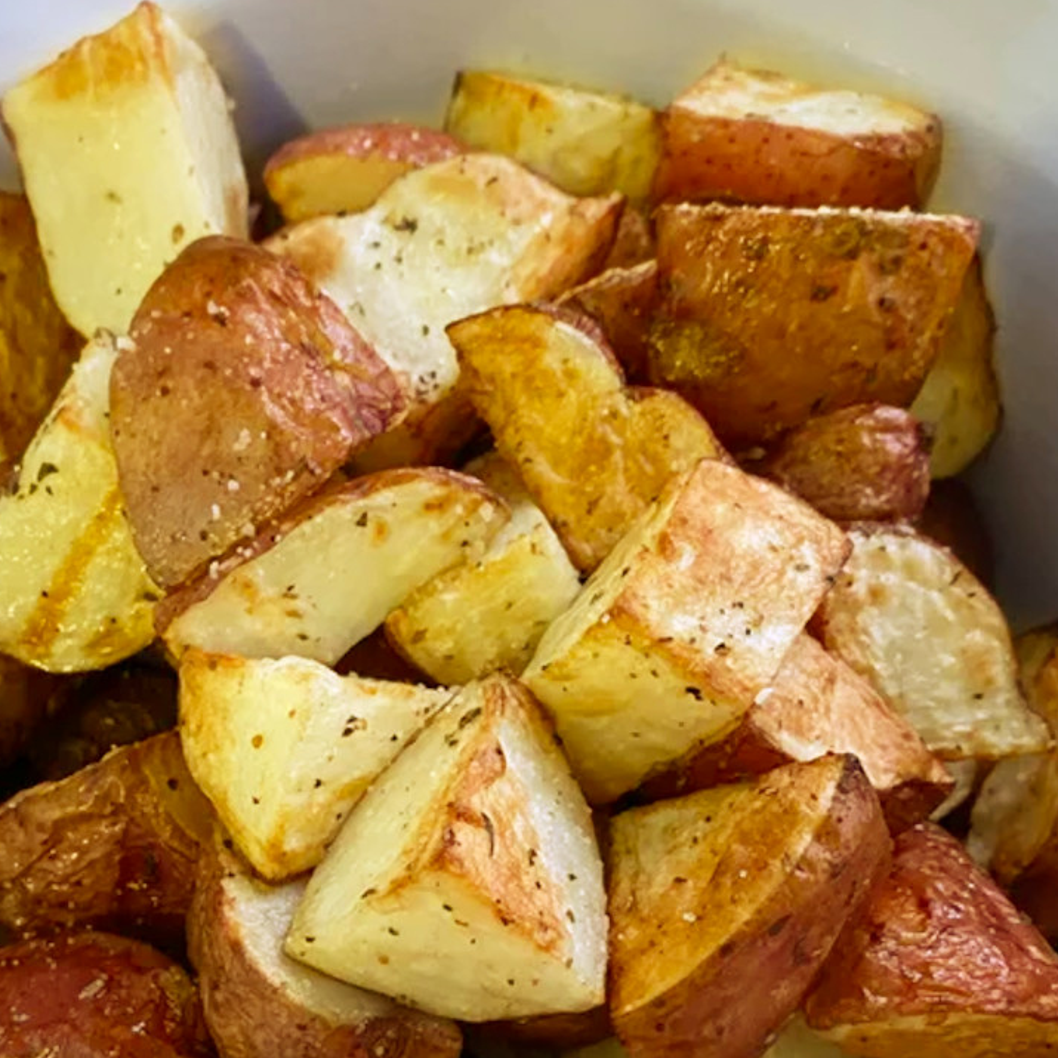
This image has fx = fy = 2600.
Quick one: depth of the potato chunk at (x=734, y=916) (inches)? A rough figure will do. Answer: 11in
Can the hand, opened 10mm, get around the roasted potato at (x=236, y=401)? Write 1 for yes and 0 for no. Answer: 0
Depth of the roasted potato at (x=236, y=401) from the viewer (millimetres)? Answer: 291mm
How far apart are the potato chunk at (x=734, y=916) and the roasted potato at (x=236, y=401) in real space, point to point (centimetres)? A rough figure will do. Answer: 8cm
